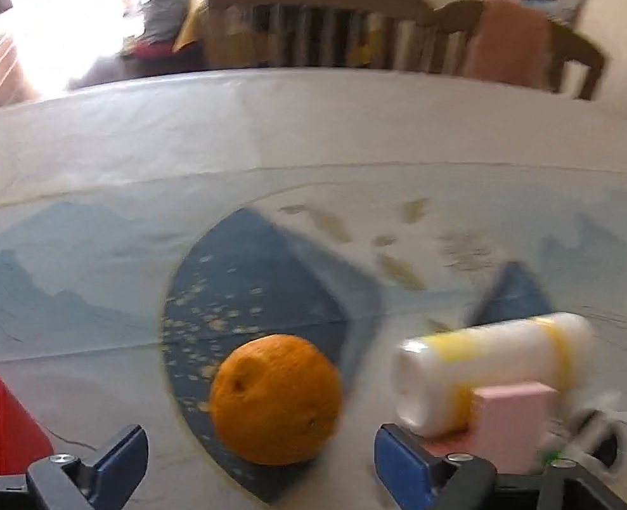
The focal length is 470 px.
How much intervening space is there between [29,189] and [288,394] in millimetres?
276

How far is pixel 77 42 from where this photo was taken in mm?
2620

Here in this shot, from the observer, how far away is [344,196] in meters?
0.339

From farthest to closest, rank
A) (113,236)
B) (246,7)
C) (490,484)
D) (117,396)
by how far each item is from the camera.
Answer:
(246,7) > (113,236) > (117,396) > (490,484)

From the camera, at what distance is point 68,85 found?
2.149m

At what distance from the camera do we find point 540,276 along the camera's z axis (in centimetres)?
30.9

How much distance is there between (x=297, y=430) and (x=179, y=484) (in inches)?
2.59

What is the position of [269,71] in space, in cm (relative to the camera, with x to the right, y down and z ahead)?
(-4.3, -19.6, 48.2)

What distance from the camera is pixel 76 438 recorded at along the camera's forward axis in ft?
0.625

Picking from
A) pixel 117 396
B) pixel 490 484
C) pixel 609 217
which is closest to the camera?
pixel 490 484

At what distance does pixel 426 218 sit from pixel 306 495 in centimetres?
21.2

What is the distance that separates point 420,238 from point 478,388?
0.144 metres

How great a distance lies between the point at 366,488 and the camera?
0.194 metres

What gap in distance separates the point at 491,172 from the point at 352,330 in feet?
0.734

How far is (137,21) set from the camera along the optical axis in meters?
2.287

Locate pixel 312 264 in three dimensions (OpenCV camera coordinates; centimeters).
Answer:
(0.0, 0.5, 28.8)

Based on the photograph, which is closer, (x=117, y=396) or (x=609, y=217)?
(x=117, y=396)

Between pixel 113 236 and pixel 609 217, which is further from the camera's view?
pixel 609 217

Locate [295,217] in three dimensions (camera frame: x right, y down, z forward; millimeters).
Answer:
(-12, -25, 316)

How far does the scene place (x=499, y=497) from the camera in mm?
84

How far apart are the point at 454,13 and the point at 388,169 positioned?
2.185 feet

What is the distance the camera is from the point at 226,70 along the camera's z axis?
2.966 feet

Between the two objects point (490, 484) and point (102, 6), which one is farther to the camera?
point (102, 6)
